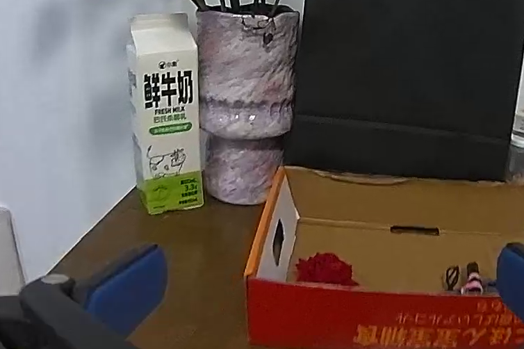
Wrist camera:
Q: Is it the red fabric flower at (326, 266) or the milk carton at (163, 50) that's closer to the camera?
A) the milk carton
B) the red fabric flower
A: B
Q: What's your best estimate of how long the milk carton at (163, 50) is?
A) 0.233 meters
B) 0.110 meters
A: A
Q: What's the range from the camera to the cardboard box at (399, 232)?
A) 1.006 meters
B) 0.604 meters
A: B
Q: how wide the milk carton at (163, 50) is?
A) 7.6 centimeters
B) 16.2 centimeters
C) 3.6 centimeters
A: A
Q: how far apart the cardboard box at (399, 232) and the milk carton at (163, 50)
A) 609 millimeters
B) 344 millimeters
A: B
